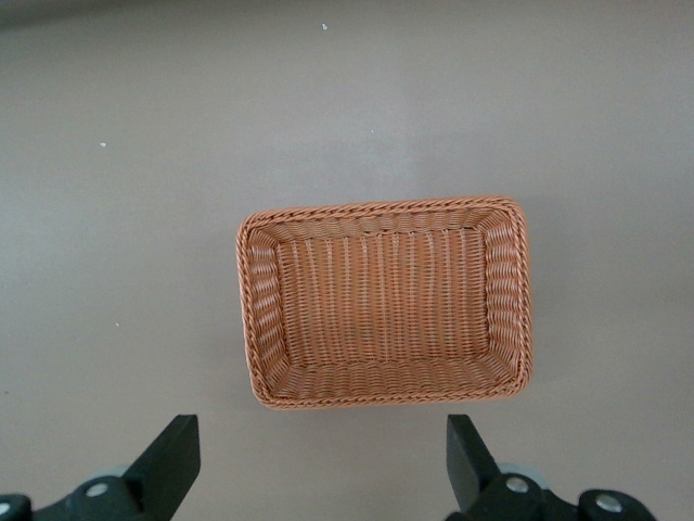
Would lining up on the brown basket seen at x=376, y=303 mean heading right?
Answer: Yes
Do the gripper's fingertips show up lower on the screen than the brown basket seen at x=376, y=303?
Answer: Yes
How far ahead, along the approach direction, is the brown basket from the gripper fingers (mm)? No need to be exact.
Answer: Approximately 391 millimetres
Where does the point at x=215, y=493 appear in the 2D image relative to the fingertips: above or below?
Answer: Below
